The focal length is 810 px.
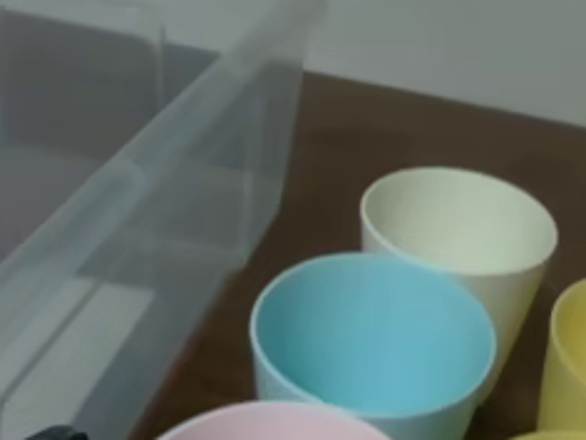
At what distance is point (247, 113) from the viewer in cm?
33.5

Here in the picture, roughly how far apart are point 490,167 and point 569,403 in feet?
0.969

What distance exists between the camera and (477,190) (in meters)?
0.335

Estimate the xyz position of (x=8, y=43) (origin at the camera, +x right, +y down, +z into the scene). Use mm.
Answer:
(-147, -94, 471)

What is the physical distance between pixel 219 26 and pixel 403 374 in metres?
0.221

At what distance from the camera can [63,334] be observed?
246 millimetres

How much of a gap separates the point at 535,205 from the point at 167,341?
16.1 centimetres

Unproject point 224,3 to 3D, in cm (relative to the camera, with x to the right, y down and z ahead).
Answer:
(-3.2, -11.0, 42.5)

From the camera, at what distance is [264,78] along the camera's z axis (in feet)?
1.088

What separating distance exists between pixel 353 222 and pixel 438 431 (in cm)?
23.2

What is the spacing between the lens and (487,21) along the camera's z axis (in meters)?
0.566

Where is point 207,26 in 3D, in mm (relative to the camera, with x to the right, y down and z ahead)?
(-42, -100, 433)

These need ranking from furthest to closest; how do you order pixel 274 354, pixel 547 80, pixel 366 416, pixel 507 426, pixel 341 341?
pixel 547 80
pixel 507 426
pixel 341 341
pixel 274 354
pixel 366 416

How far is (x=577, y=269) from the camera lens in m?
0.426

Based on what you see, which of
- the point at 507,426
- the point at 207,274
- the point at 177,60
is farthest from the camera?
the point at 177,60

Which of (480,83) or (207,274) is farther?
(480,83)

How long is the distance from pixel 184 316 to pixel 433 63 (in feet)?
1.056

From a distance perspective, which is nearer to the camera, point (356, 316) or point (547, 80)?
point (356, 316)

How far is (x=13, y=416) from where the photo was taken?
226 millimetres

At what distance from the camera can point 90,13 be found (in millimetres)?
449

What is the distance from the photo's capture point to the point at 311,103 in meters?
0.586

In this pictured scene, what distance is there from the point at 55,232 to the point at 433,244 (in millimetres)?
184

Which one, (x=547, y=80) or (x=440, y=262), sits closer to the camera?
(x=440, y=262)
